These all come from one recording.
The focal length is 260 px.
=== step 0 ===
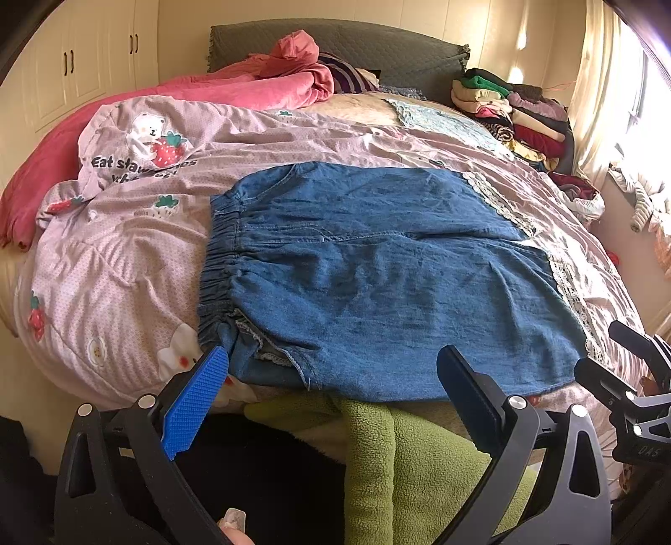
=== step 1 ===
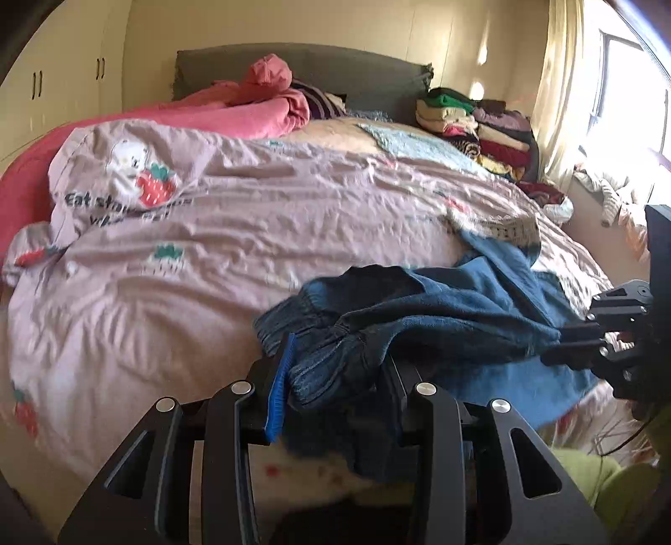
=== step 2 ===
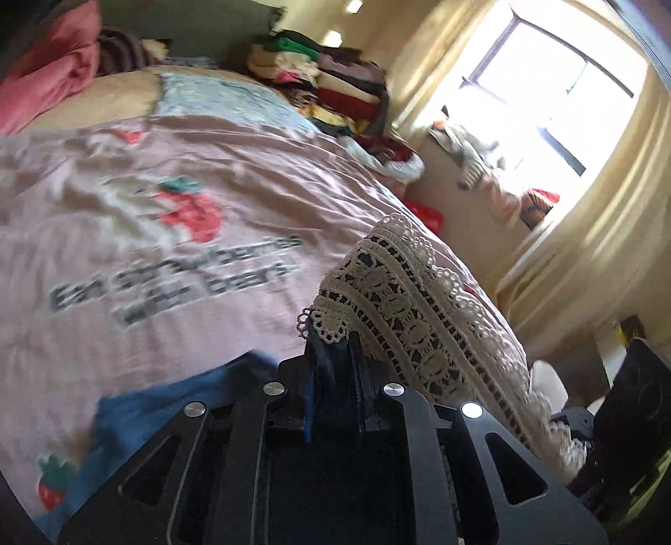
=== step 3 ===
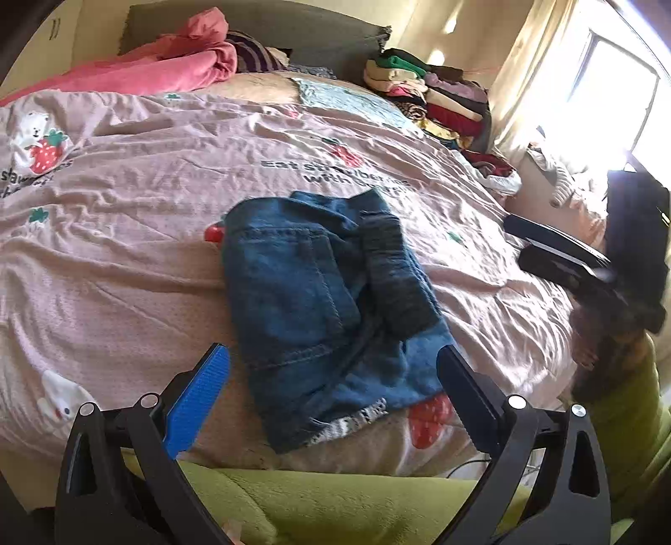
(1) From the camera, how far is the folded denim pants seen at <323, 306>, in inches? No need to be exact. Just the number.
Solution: 7
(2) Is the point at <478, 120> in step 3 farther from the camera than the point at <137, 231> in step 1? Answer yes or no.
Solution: Yes.
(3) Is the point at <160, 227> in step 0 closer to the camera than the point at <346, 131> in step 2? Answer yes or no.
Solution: Yes.
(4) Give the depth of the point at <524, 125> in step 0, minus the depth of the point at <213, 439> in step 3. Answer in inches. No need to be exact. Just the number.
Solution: 42
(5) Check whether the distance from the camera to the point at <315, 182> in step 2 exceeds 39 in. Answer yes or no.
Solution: No.
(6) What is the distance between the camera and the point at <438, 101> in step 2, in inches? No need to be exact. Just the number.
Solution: 56
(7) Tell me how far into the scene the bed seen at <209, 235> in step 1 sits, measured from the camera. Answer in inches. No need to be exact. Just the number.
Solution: 11
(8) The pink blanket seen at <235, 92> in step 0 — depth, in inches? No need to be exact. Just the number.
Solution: 23
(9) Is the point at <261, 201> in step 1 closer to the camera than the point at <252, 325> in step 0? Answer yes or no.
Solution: No.
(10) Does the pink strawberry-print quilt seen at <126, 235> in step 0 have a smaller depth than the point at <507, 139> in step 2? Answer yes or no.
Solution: Yes.
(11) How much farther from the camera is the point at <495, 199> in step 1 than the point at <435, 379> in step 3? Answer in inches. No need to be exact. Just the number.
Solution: 13
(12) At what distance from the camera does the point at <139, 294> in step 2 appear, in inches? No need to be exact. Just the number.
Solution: 6
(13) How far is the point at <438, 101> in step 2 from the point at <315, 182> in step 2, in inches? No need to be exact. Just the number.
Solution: 66
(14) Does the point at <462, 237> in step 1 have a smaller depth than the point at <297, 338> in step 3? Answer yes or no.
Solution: No.
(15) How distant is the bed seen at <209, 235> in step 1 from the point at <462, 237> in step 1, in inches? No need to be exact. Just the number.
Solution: 14
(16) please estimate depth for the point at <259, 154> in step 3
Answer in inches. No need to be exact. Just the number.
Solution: 14
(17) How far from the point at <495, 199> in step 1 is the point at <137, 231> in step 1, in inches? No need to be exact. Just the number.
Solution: 29
